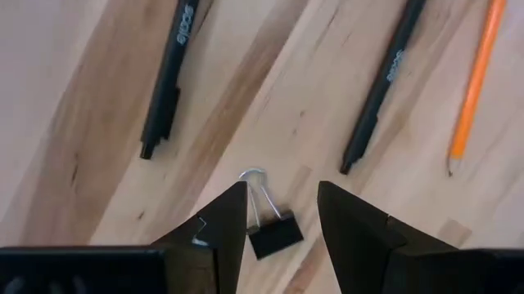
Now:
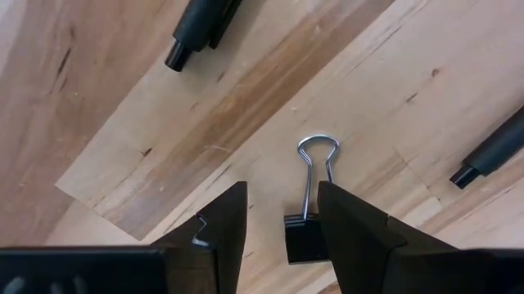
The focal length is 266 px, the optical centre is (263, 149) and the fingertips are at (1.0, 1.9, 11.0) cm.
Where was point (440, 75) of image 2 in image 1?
[305, 115]
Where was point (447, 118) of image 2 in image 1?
[321, 135]
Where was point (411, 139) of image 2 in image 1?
[306, 154]
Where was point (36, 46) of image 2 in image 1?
[55, 170]
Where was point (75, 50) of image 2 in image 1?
[80, 165]
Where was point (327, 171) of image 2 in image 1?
[263, 193]
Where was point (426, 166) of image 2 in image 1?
[323, 167]
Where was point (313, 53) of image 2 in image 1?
[227, 124]
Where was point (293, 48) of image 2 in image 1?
[214, 125]
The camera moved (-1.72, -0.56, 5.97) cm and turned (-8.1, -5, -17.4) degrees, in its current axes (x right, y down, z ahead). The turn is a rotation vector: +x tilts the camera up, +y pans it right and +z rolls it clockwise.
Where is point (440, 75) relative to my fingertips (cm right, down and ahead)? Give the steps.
Same point in image 1: (305, 115)
Lens distortion: small
With the camera's turn undone = (305, 115) rotated by (8.1, 5, 17.4) degrees = (345, 94)
Disparity in x = 345 − 440 = -95 px
Pixels from centre = 345 − 263 = 82 px
Depth = (focal length × move right − pixels from centre × move ahead) ÷ disparity = (266 × (-1.72) − 82 × 5.97) ÷ (-95) = (-457.52 − 489.54) ÷ (-95) = -947.06 ÷ (-95) = 10.0 cm
Right of the camera = (x − centre x) × depth ÷ focal length = (440 − 263) × 10.0 ÷ 266 = 6.7 cm
Down from the camera = (y − centre y) × depth ÷ focal length = (75 − 149) × 10.0 ÷ 266 = -2.8 cm
From the fingertips = (right, down, depth) − fingertips = (6.7, -2.8, 10.0) − (1.0, 1.9, 11.0) = (5.7, -4.7, -1.0) cm
If I closed now, would that point be between the fingertips? no
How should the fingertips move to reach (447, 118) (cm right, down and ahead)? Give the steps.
Same point in image 1: (321, 135)
Lens distortion: small
With the camera's turn undone = (321, 135) rotated by (8.1, 5, 17.4) degrees = (354, 119)
Disparity in x = 354 − 447 = -93 px
Pixels from centre = 354 − 263 = 91 px
Depth = (focal length × move right − pixels from centre × move ahead) ÷ disparity = (266 × (-1.72) − 91 × 5.97) ÷ (-93) = (-457.52 − 543.27) ÷ (-93) = -1000.79 ÷ (-93) = 10.8 cm
Right of the camera = (x − centre x) × depth ÷ focal length = (447 − 263) × 10.8 ÷ 266 = 7.5 cm
Down from the camera = (y − centre y) × depth ÷ focal length = (118 − 149) × 10.8 ÷ 266 = -1.3 cm
From the fingertips = (right, down, depth) − fingertips = (7.5, -1.3, 10.8) − (1.0, 1.9, 11.0) = (6.5, -3.2, -0.2) cm
If I closed now, would that point be between the fingertips? no
